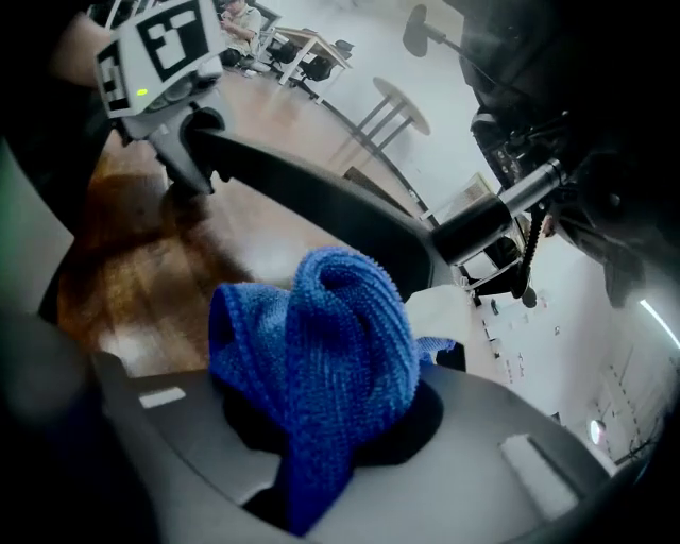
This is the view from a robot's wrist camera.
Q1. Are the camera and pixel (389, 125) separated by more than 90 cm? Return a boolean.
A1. True

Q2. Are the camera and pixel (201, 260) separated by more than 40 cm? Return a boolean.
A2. False

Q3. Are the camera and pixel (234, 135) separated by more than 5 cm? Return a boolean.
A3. True

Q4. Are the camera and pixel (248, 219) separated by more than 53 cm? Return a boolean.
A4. False

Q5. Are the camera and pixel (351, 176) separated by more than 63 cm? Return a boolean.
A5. False

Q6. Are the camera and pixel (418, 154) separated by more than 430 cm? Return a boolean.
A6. False

